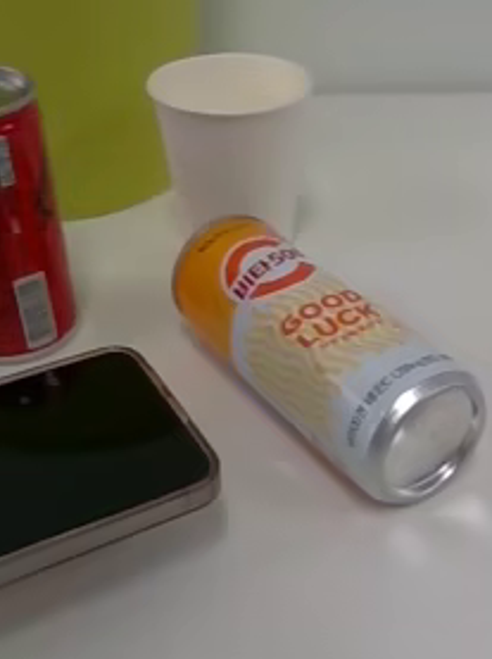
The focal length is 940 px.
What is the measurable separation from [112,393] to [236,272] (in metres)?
0.071

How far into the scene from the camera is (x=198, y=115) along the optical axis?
39.7 cm

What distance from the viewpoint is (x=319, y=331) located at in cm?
31.7

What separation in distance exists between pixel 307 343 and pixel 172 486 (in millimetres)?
71

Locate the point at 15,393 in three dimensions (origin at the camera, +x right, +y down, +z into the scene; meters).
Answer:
(-0.075, 0.022, 0.315)

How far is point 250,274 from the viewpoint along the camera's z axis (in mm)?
349

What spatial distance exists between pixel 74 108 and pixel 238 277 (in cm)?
16.1

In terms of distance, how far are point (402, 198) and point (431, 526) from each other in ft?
0.798

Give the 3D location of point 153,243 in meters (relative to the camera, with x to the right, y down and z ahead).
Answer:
(-0.045, -0.041, 0.476)

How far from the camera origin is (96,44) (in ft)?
1.485

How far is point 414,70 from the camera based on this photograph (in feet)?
2.074

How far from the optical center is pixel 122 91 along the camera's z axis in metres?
0.471

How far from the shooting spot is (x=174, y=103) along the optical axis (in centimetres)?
44.0

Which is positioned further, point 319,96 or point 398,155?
point 319,96

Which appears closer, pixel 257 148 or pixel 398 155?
pixel 257 148

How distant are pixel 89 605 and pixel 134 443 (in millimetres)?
52

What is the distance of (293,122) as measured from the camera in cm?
40.9

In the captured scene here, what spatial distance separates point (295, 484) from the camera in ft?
1.075

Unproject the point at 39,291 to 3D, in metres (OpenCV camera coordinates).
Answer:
(-0.081, -0.014, 0.380)

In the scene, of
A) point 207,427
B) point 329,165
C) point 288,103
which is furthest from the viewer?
point 329,165

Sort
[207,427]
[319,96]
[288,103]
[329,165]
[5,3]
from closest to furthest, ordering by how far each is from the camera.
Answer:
[207,427], [288,103], [5,3], [329,165], [319,96]

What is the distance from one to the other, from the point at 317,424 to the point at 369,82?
1.261 feet

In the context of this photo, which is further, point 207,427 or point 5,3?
point 5,3
